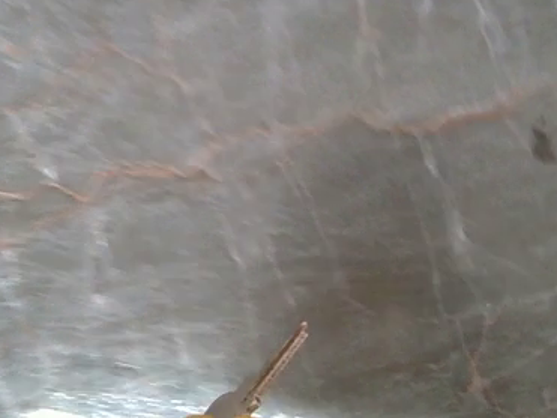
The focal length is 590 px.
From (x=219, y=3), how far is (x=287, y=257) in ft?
0.18

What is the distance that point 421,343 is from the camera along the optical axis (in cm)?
12.1

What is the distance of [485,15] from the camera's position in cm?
11.5

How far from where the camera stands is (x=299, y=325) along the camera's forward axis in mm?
124

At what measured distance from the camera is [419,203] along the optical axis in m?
0.12

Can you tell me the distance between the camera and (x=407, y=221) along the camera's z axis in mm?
120

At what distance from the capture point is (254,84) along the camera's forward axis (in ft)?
0.40

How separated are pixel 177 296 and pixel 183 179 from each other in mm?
26

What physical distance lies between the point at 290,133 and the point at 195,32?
1.16 inches

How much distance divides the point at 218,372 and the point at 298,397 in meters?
0.02

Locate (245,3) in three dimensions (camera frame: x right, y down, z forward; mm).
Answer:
(-7, -42, 122)

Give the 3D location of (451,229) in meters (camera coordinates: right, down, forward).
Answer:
(0.034, 0.004, 0.119)

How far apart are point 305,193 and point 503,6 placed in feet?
0.17

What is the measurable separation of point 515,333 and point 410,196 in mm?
34

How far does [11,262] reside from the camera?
0.13 m

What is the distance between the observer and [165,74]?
0.12 meters

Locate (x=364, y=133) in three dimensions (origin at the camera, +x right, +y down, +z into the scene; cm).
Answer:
(1.7, -1.5, 12.0)

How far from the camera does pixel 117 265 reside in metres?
0.13
